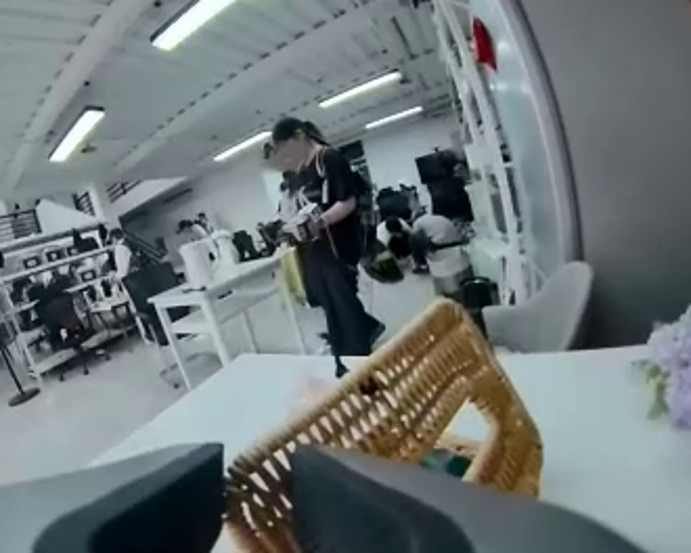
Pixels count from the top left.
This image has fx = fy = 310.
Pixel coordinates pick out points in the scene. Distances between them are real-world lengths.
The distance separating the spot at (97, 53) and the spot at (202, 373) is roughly 9 feet.
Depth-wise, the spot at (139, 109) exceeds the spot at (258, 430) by 9 feet.
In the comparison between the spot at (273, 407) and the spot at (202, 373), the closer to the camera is the spot at (273, 407).
